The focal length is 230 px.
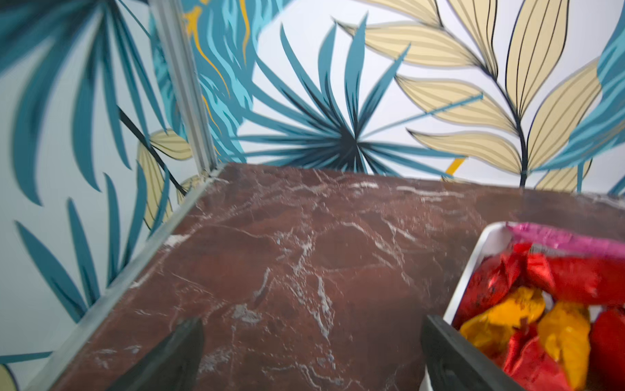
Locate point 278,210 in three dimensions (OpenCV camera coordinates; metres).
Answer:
(-0.055, 0.023, 0.370)

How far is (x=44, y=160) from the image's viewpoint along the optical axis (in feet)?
0.756

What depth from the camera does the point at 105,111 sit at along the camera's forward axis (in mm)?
290

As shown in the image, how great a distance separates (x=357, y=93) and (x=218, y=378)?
1.376 feet

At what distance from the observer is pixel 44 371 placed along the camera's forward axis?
230mm

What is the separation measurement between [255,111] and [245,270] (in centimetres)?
29.4

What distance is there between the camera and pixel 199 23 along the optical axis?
14.92 inches

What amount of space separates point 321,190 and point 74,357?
345 mm

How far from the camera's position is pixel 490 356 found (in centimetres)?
16.8

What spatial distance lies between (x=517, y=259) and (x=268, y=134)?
41.8cm

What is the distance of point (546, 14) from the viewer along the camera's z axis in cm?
33.7

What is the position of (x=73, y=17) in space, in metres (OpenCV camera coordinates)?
(-0.258, -0.180, 0.246)

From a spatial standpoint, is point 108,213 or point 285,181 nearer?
point 108,213

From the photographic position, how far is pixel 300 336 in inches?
8.91

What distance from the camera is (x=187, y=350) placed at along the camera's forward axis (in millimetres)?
83

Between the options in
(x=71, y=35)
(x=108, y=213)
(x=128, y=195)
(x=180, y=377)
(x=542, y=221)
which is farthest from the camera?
(x=542, y=221)

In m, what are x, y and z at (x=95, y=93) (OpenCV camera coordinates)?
(-0.262, -0.115, 0.276)

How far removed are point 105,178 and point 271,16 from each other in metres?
0.325

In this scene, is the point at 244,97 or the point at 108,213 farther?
the point at 244,97

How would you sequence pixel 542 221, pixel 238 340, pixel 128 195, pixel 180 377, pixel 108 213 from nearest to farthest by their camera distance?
pixel 180 377
pixel 238 340
pixel 108 213
pixel 128 195
pixel 542 221

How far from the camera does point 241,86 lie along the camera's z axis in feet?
1.398

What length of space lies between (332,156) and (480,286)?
340mm

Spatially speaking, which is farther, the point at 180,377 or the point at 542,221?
the point at 542,221
